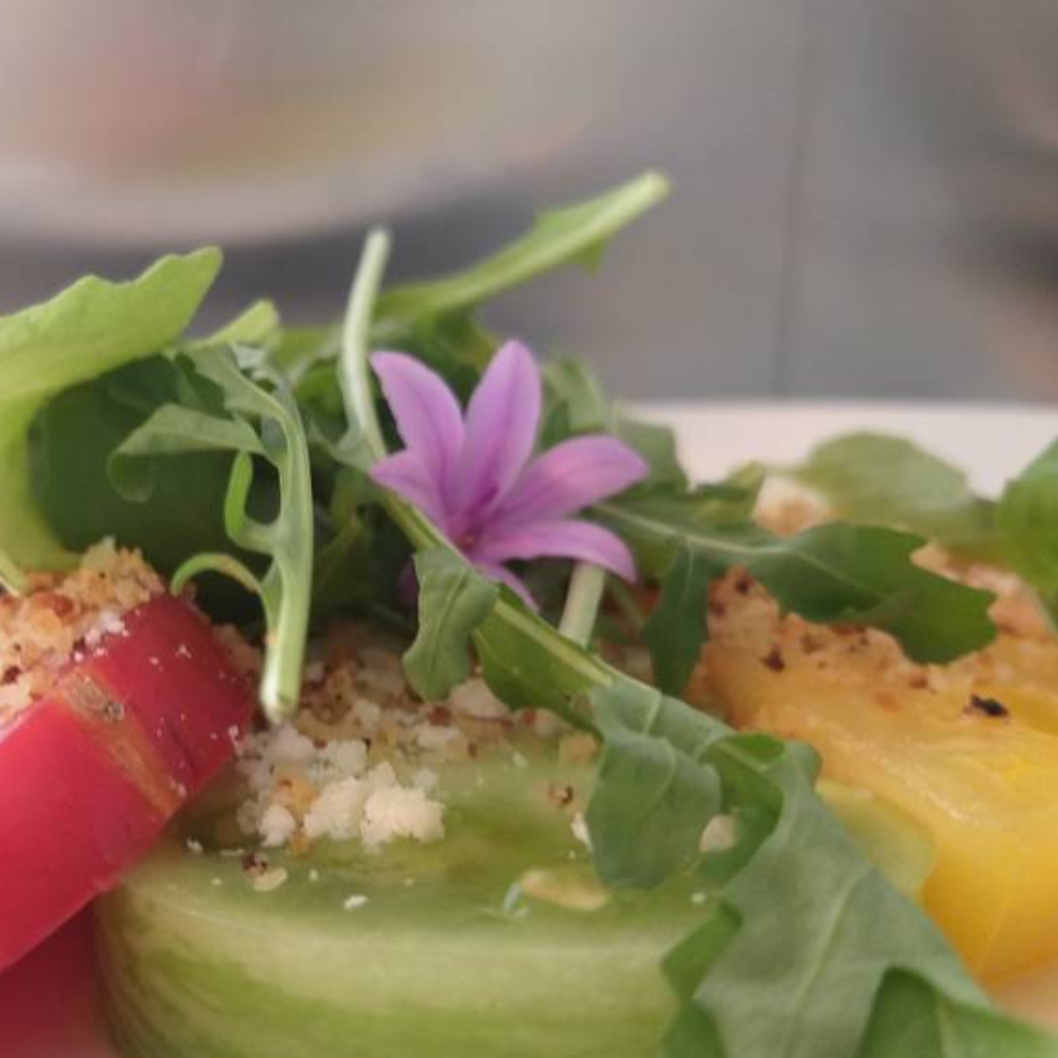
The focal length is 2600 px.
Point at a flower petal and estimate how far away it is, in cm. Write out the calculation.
Position in the image: (496, 431)
Edge pixels: (469, 517), (524, 346)
Size in pixels = sqrt((524 - 469)^2 + (517 - 346)^2) = 180 px
Physical size: about 1.4 cm
Depth = focal length * physical size / size in pixels = 2600 * 1.4 / 180 = 20.2 cm
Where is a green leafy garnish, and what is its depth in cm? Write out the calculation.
Position in the image: (791, 577)
Edge pixels: (593, 511), (985, 610)
Size in pixels = sqrt((985 - 593)^2 + (610 - 511)^2) = 404 px
Physical size: about 3.1 cm
Depth = focal length * physical size / size in pixels = 2600 * 3.1 / 404 = 20.0 cm
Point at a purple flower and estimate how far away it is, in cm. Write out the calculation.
Position in the image: (500, 467)
Edge pixels: (376, 372), (632, 562)
Size in pixels = sqrt((632 - 376)^2 + (562 - 372)^2) = 319 px
Physical size: about 2.6 cm
Depth = focal length * physical size / size in pixels = 2600 * 2.6 / 319 = 21.2 cm
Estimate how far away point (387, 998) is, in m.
0.171
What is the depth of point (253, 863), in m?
0.180
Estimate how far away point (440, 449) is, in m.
0.207
